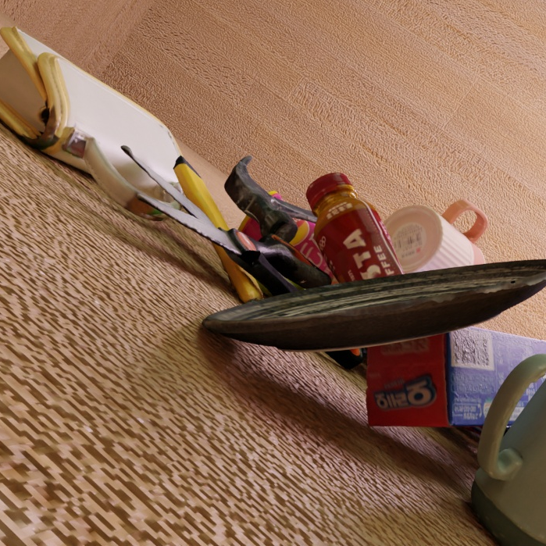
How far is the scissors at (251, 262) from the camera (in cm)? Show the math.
Edges: (136, 191), (351, 369)
Actual span across the view ≈ 18.8 cm
Apparent span = √((351 - 136)² + (369 - 191)²) = 279 px
Focal length ≈ 720 px
Distance = focal length · actual span / apparent span = 720 · 18.8 / 279 = 48.5 cm
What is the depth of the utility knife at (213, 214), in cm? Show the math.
Edges: (178, 157), (253, 300)
Actual span across the view ≈ 11.6 cm
Apparent span = √((253 - 178)² + (300 - 157)²) = 161 px
Distance = focal length · actual span / apparent span = 720 · 11.6 / 161 = 51.9 cm
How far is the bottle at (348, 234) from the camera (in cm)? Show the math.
Edges: (323, 175), (375, 278)
Actual span across the view ≈ 9.4 cm
Apparent span = √((375 - 323)² + (278 - 175)²) = 115 px
Distance = focal length · actual span / apparent span = 720 · 9.4 / 115 = 58.9 cm
